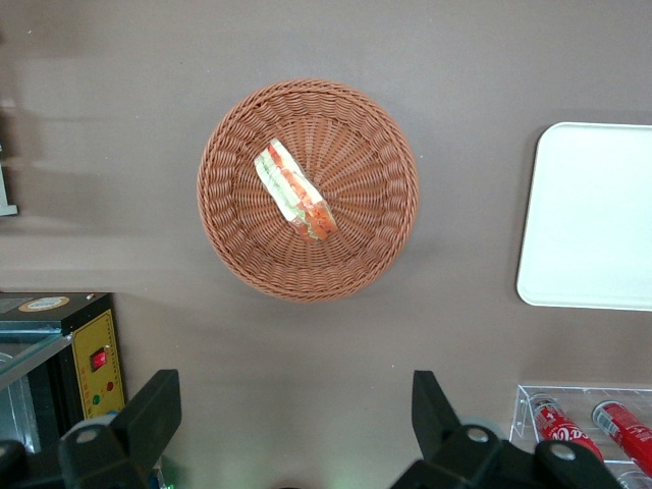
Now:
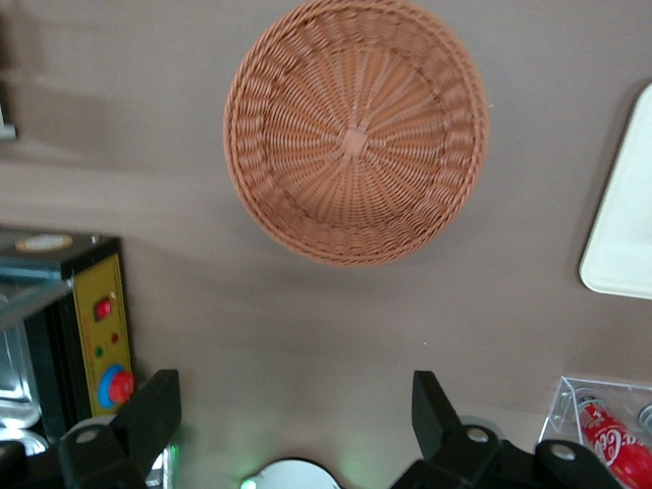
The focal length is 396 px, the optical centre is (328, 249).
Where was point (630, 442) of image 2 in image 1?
[576, 437]
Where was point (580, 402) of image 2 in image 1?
[536, 407]
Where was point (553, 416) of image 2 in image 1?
[516, 422]
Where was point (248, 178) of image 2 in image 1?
[221, 233]
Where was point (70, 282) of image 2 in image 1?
[69, 337]
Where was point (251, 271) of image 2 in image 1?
[231, 314]
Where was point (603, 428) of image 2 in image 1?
[554, 427]
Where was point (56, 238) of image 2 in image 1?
[55, 299]
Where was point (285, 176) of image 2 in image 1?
[254, 229]
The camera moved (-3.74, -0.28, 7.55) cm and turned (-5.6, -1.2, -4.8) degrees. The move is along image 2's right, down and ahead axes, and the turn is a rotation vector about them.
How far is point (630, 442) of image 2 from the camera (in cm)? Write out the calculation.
Match in image 1: (576, 437)
Lens distortion: small
With the camera's turn undone = (576, 437) rotated by (5.6, 1.2, 4.8) degrees = (562, 413)
Parallax in x = 562 - 630 = -68 px
Pixels from centre = 562 - 328 = 234 px
Depth = (focal length * move right - pixels from centre * move ahead) / parallax = (396 * (-3.74) - 234 * 7.55) / (-68) = (-1481.04 - 1766.7) / (-68) = -3247.74 / (-68) = 47.8 cm
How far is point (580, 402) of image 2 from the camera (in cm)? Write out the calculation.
Match in image 1: (536, 407)
Lens distortion: small
With the camera's turn undone = (536, 407) rotated by (5.6, 1.2, 4.8) degrees = (527, 382)
Parallax in x = 527 - 580 = -53 px
Pixels from centre = 527 - 328 = 199 px
Depth = (focal length * move right - pixels from centre * move ahead) / parallax = (396 * (-3.74) - 199 * 7.55) / (-53) = (-1481.04 - 1502.45) / (-53) = -2983.49 / (-53) = 56.3 cm
